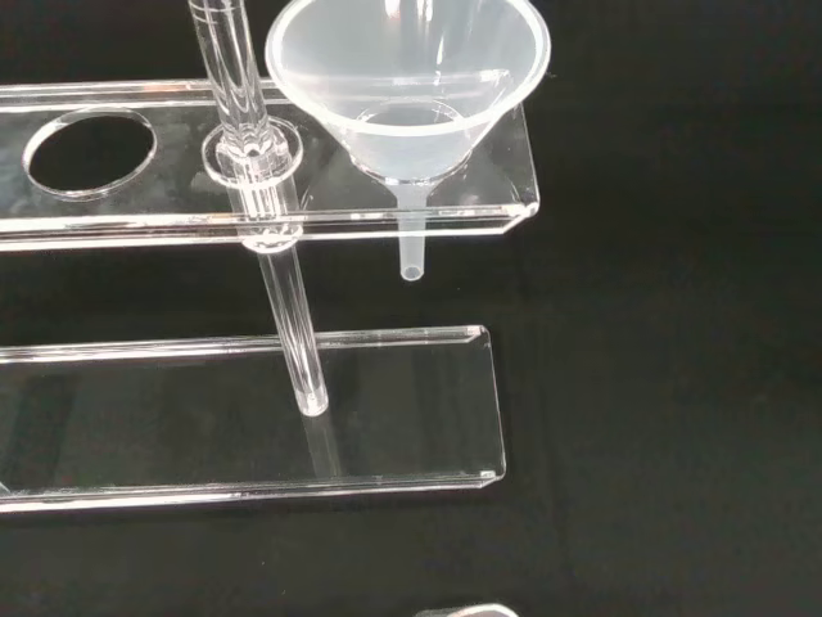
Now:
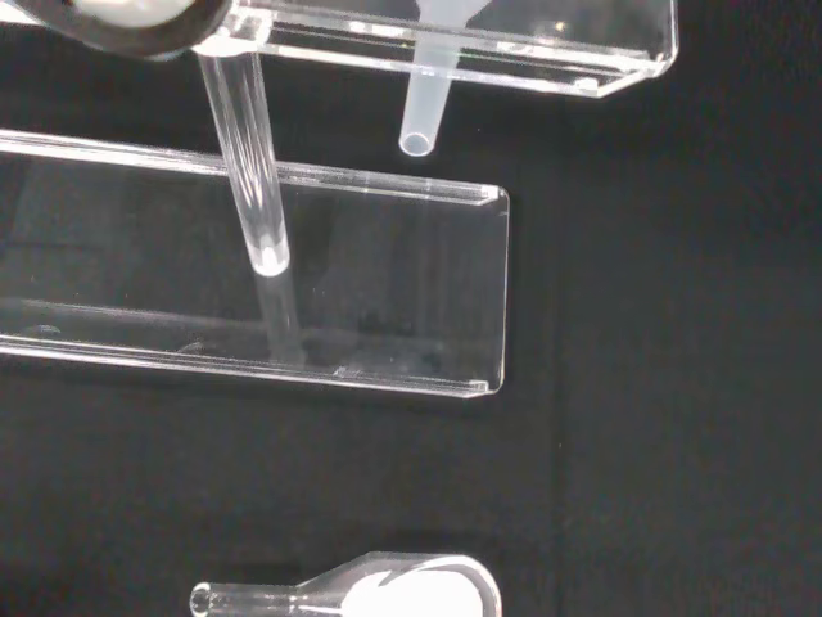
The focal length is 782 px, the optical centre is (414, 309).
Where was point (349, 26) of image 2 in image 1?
[351, 216]
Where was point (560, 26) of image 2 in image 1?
[475, 197]
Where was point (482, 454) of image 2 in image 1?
[499, 529]
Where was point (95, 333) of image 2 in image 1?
[187, 480]
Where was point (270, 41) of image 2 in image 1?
[309, 232]
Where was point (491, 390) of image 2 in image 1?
[497, 476]
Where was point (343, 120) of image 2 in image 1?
[354, 296]
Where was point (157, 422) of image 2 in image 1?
[241, 540]
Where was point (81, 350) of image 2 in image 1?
[177, 494]
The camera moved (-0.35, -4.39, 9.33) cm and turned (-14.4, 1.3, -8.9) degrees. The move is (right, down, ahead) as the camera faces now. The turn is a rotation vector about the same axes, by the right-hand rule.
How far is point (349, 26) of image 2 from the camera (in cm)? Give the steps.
Same point in image 1: (351, 216)
Lens distortion: small
With the camera's turn undone = (351, 216) rotated by (14.4, -1.3, 8.9) degrees = (361, -5)
Shift in y = -5 - 26 = -31 px
Pixels from centre = -5 - 309 = -314 px
Depth = (focal length × move down - pixels from centre × move ahead) / shift = (782 × (-4.39) - (-314) × 9.33) / (-31) = (-3432.98 - (-2929.62)) / (-31) = -503.36 / (-31) = 16.2 cm
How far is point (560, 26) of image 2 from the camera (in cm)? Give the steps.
Same point in image 1: (475, 197)
Lens distortion: small
With the camera's turn undone = (475, 197) rotated by (14.4, -1.3, 8.9) degrees = (495, -4)
Shift in x = 495 - 560 = -65 px
Pixels from centre = 495 - 414 = 81 px
Depth = (focal length × move right - pixels from centre × move ahead) / shift = (782 × (-0.35) - 81 × 9.33) / (-65) = (-273.7 - 755.73) / (-65) = -1029.43 / (-65) = 15.8 cm
